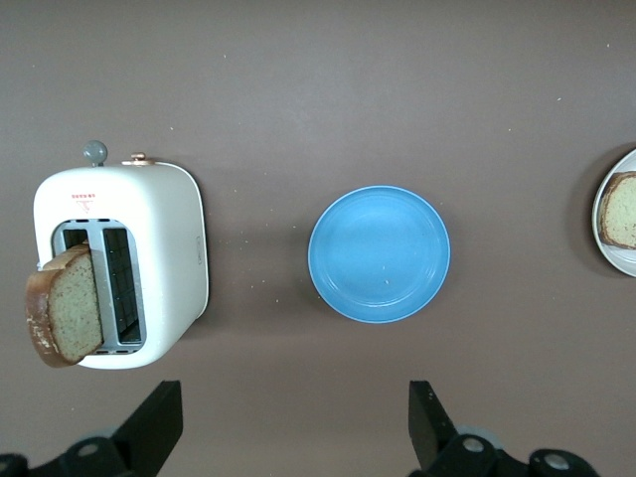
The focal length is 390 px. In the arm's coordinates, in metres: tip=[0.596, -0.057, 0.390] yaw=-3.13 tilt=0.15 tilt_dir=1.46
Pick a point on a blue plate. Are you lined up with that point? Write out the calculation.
Blue plate: at (379, 243)
Spot straight below the gripper: (318, 223)
Offset right in the picture ≈ 0.086 m
Offset up in the picture ≈ -0.035 m
Picture right, in the arm's axes = (cos(yaw), sin(yaw)) = (cos(-3.13), sin(-3.13)) = (-1.000, -0.012)
Picture up, in the arm's axes = (-sin(yaw), cos(yaw)) = (0.012, -1.000)
Move = offset right × picture right + offset up × picture up = 0.086 × (-1.000, -0.012) + (-0.035) × (0.012, -1.000) = (-0.086, 0.034) m
Goal = tip + move = (0.596, -0.057) + (-0.086, 0.034) = (0.510, -0.023) m
Length of the move = √((-0.086)² + 0.034²) = 0.092 m
Lined up (within 0.02 m)? 0.092 ≥ 0.02, so no
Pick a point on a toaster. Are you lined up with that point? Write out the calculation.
Toaster: at (135, 209)
Spot straight below the gripper: (318, 223)
Offset right in the picture ≈ -0.181 m
Offset up in the picture ≈ 0.045 m
Picture right, in the arm's axes = (cos(yaw), sin(yaw)) = (cos(-3.13), sin(-3.13)) = (-1.000, -0.012)
Picture up, in the arm's axes = (-sin(yaw), cos(yaw)) = (0.012, -1.000)
Move = offset right × picture right + offset up × picture up = -0.181 × (-1.000, -0.012) + 0.045 × (0.012, -1.000) = (0.182, -0.043) m
Goal = tip + move = (0.596, -0.057) + (0.182, -0.043) = (0.778, -0.100) m
Length of the move = √(0.182² + (-0.043)²) = 0.187 m
Lined up (within 0.02 m)? 0.187 ≥ 0.02, so no
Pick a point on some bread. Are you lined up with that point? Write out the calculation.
Bread: at (63, 307)
Spot straight below the gripper: (318, 223)
Offset right in the picture ≈ -0.236 m
Offset up in the picture ≈ -0.039 m
Picture right, in the arm's axes = (cos(yaw), sin(yaw)) = (cos(-3.13), sin(-3.13)) = (-1.000, -0.012)
Picture up, in the arm's axes = (-sin(yaw), cos(yaw)) = (0.012, -1.000)
Move = offset right × picture right + offset up × picture up = -0.236 × (-1.000, -0.012) + (-0.039) × (0.012, -1.000) = (0.236, 0.042) m
Goal = tip + move = (0.596, -0.057) + (0.236, 0.042) = (0.832, -0.015) m
Length of the move = √(0.236² + 0.042²) = 0.240 m
Lined up (within 0.02 m)? 0.240 ≥ 0.02, so no
